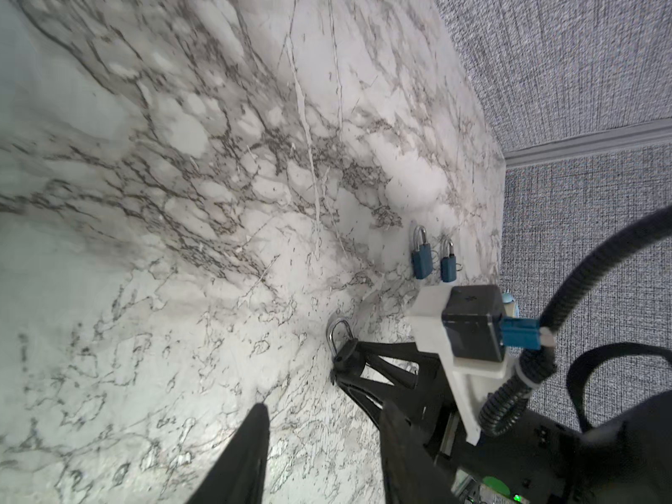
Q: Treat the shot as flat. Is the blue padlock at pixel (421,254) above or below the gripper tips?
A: Above.
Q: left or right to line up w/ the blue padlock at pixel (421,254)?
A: Right.
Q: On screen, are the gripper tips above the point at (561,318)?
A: No.
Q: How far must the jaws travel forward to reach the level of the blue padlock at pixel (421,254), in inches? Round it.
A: Around 10 in.
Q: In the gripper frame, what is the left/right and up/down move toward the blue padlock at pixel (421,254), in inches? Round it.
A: 5 in to the right and 3 in down.
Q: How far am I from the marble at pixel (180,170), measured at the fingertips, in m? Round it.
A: Around 0.14 m.
